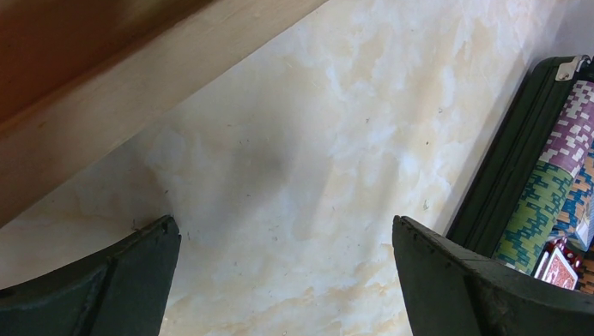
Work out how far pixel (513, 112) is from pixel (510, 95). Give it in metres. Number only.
0.013

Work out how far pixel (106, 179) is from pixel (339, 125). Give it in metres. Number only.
0.113

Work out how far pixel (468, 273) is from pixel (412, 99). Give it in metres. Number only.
0.150

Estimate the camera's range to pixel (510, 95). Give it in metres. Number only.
0.284

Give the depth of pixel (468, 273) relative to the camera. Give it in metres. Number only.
0.090

